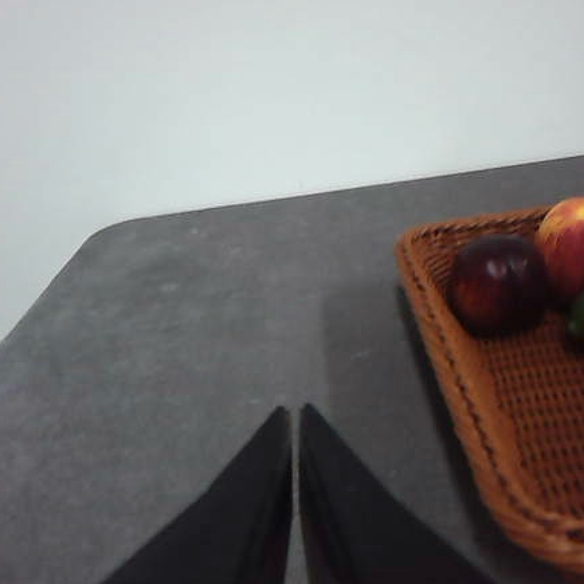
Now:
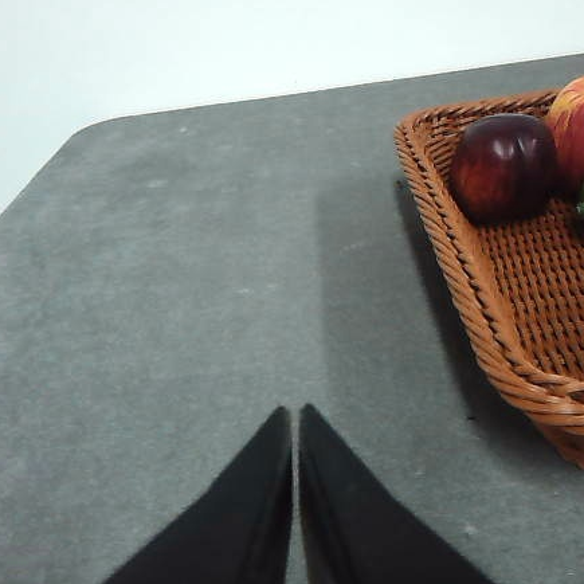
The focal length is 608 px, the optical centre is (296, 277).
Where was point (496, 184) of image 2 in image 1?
[491, 302]
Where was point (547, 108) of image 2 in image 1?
[537, 224]
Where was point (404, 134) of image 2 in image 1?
[404, 251]
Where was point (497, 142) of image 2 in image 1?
[490, 263]
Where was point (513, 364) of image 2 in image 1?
[512, 499]
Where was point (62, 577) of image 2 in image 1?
out of view
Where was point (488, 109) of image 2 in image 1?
[482, 225]
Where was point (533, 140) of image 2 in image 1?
[524, 261]
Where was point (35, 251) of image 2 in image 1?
[54, 358]
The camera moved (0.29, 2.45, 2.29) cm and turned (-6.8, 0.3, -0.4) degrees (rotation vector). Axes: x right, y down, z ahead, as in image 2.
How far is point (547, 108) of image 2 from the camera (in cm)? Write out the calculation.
Same point in image 1: (537, 224)
Lens distortion: small
Corrected for the turn = (537, 224) rotated by (6.8, -0.3, 0.4) degrees = (538, 152)
Disparity in y = 152 - 108 = 44 px
Pixels from centre = 152 - 277 = -125 px
Depth = (focal length * move down - pixels from centre * move ahead) / disparity = (608 * 2.45 - (-125) * 2.29) / 44 = (1489.6 - (-286.25)) / 44 = 1775.85 / 44 = 40.4 cm
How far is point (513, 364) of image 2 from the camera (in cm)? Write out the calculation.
Same point in image 1: (512, 499)
Lens distortion: small
Corrected for the turn = (512, 499) rotated by (6.8, -0.3, 0.4) degrees = (500, 421)
Disparity in y = 421 - 364 = 57 px
Pixels from centre = 421 - 277 = 144 px
Depth = (focal length * move down - pixels from centre * move ahead) / disparity = (608 * 2.45 - 144 * 2.29) / 57 = (1489.6 - 329.76) / 57 = 1159.84 / 57 = 20.3 cm
